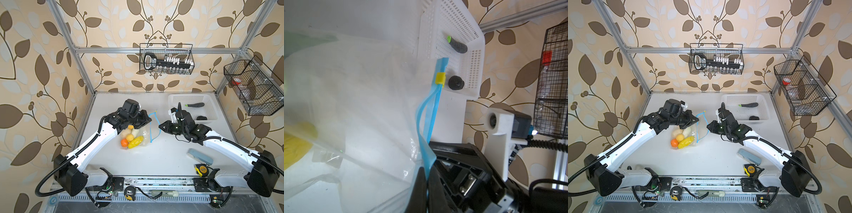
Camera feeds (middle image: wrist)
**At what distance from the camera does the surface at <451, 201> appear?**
Roughly 15.3cm.

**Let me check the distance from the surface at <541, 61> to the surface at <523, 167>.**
45.4cm or so.

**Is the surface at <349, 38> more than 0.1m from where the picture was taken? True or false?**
True

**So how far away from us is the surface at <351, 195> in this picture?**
Around 28.5cm.

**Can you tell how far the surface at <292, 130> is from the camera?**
It's roughly 20.1cm from the lens.

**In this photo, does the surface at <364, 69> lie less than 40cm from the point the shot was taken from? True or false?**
True

